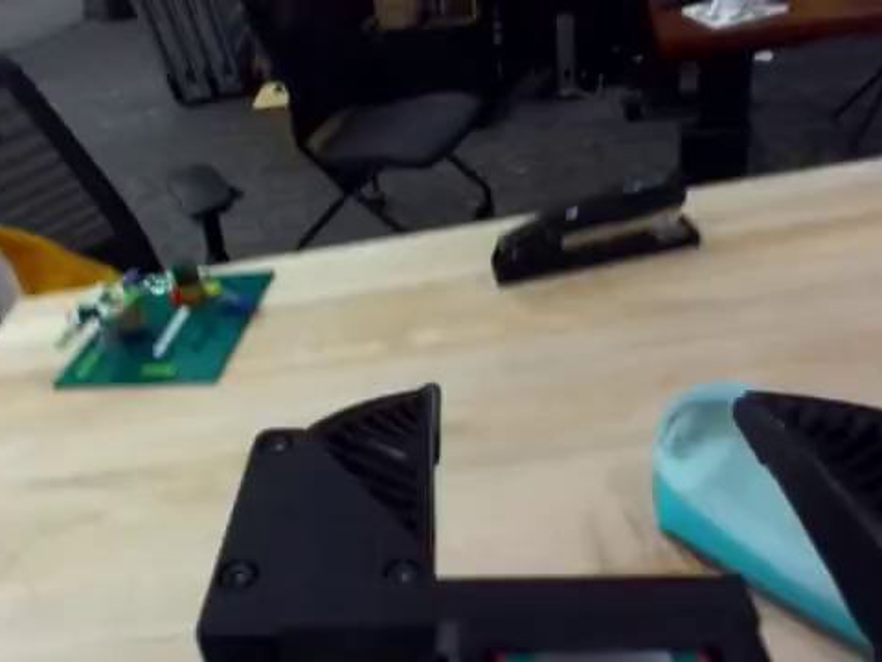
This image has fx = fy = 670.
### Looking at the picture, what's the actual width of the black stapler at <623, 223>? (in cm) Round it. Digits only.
6

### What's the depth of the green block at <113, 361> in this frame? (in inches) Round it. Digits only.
23

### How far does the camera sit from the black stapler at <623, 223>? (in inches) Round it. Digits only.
22

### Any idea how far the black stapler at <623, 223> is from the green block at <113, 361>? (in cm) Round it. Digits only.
46

